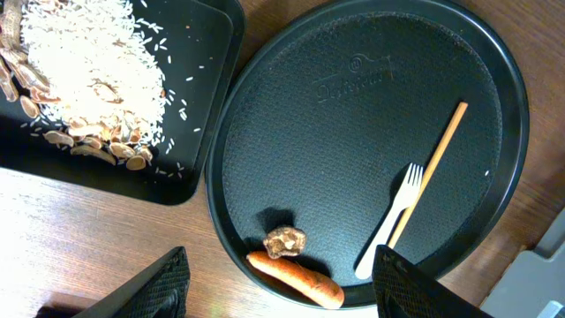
Measured from the camera, pixel 209,207 is 29.5 centimeters away.
The depth of pixel 281,179 is 31.3 centimeters.
The range from the camera to pixel 64,172 is 25.0 centimeters.
From the lens, pixel 219,74 is about 26.8 centimeters away.
